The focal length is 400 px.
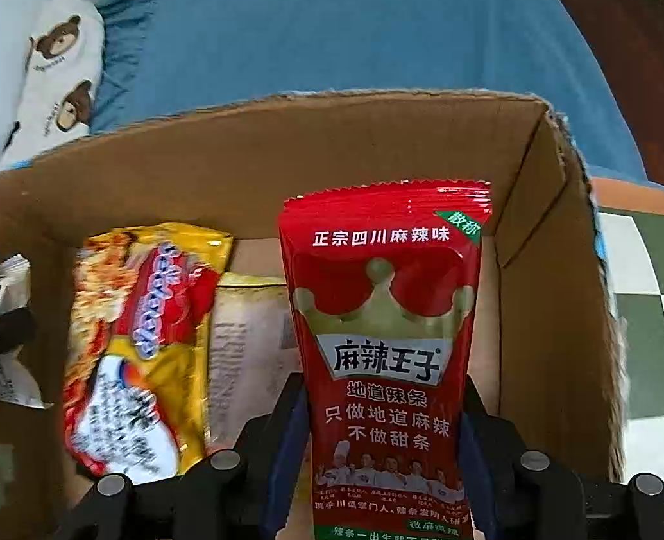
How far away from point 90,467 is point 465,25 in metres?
0.863

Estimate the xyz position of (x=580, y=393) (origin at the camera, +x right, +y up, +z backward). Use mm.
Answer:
(78, -39, -103)

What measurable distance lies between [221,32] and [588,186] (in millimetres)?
988

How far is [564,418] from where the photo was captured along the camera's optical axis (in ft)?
0.367

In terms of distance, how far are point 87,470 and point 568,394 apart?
29.0 centimetres

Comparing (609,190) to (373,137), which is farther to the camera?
(609,190)

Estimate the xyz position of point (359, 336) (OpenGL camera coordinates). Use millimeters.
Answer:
(6, -16, -93)

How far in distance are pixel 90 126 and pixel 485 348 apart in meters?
1.096

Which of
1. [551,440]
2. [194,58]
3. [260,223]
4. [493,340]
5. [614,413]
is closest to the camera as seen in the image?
[614,413]

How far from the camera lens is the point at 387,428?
97 millimetres

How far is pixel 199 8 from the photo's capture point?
888 mm

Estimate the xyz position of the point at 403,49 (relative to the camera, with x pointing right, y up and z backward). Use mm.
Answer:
(126, 428, -672)

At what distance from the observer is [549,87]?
57.0 cm

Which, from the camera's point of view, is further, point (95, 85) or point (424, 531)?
point (95, 85)

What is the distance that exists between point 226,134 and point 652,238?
26.7cm

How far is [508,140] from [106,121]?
1.037 meters

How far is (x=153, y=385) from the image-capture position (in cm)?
18.7

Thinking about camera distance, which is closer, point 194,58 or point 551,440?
point 551,440

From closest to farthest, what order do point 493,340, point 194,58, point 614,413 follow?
point 614,413, point 493,340, point 194,58

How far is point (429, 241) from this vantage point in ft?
0.267

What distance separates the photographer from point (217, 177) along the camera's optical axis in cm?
17.9

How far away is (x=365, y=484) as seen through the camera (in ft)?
0.332

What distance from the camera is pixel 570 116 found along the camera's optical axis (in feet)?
1.807
